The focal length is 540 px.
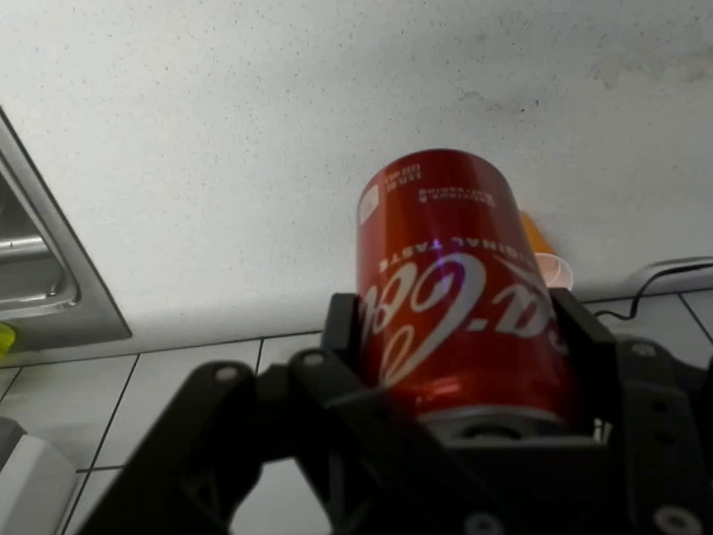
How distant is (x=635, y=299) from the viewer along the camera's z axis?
2.569ft

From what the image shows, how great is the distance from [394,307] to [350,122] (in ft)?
1.662

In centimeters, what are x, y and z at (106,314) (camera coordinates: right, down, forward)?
(-37.2, 7.0, 80.3)

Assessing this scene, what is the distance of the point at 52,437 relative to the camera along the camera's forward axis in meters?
0.752

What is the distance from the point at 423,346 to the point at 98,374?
83.3 centimetres

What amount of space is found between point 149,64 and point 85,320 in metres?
0.424

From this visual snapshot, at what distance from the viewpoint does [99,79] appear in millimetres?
584

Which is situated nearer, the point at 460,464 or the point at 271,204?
the point at 460,464

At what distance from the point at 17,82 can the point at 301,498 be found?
0.563m

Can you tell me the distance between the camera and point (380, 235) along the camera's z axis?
6.45 inches

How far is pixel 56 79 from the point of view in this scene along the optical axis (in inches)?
22.93

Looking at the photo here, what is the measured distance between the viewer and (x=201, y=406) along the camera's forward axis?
10.5cm

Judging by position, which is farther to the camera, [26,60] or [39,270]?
[39,270]

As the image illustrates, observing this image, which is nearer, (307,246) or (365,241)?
(365,241)

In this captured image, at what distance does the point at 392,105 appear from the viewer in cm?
60.3

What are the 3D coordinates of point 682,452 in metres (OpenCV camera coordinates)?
(0.049, 0.028, 0.083)

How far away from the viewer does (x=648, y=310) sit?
2.551ft
